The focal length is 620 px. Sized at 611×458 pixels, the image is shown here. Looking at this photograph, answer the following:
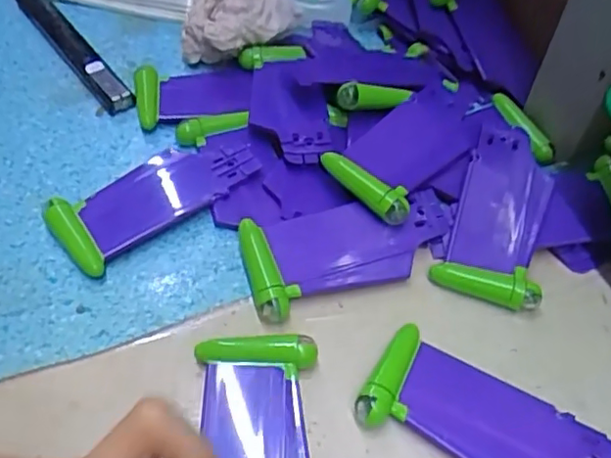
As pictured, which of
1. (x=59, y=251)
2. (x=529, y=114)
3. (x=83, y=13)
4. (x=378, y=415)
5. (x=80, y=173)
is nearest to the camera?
(x=378, y=415)

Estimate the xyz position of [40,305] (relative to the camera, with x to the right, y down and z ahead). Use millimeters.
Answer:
(-105, 30, 247)

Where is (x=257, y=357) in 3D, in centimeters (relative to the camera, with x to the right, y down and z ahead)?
(-1.8, 4.7, 23.0)

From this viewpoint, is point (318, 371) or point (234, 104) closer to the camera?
point (318, 371)

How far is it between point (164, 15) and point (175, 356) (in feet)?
0.739

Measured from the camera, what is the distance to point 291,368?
0.231 metres

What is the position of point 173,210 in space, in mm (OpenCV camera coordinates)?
(-59, -8, 279)

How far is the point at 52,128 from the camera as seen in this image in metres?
0.309

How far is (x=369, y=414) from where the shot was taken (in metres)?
0.219

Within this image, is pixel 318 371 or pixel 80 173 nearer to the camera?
pixel 318 371

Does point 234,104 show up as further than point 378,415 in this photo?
Yes

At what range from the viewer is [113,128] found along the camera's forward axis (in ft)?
1.022

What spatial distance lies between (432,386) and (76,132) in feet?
0.678

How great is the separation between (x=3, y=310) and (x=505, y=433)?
19.4 cm

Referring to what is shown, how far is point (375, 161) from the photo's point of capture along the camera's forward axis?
27.7 centimetres

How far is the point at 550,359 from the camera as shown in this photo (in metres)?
0.245

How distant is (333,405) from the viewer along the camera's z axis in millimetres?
227

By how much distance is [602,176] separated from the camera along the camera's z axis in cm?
28.1

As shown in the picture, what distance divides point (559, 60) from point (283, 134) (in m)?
0.138

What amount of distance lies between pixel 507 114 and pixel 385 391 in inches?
6.49

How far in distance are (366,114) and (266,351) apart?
131mm

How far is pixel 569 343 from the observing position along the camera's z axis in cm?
25.0

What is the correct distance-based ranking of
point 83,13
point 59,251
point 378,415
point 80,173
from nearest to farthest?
point 378,415
point 59,251
point 80,173
point 83,13
